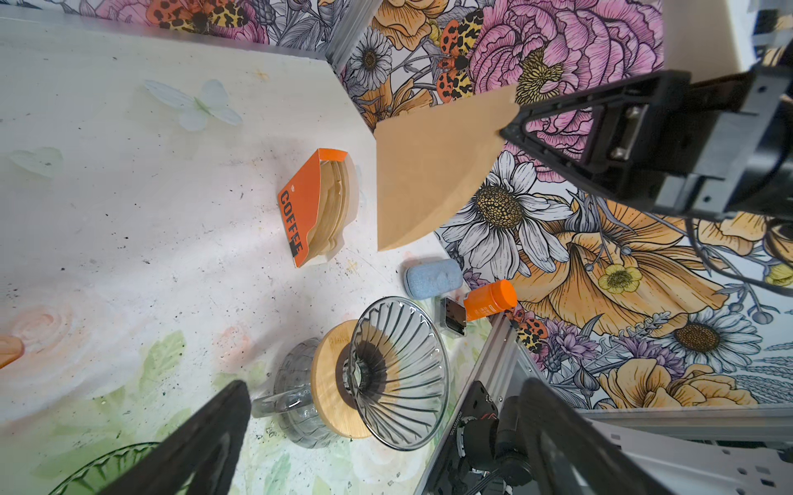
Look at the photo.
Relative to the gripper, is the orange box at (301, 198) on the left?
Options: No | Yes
Yes
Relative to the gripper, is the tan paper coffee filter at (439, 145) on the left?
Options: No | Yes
No
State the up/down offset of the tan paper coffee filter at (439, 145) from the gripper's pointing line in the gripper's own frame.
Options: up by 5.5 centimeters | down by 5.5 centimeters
up by 5.5 centimeters
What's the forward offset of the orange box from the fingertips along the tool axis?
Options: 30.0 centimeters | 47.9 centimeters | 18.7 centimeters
30.0 centimeters
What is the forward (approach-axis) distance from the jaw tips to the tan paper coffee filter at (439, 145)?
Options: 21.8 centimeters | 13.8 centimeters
13.8 centimeters
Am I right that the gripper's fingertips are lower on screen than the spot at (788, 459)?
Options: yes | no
no
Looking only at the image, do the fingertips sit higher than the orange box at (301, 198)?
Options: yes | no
no
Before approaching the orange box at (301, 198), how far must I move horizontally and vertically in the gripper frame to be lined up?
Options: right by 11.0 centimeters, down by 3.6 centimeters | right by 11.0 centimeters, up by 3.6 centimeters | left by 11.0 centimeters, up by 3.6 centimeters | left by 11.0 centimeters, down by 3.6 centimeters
left by 11.0 centimeters, down by 3.6 centimeters
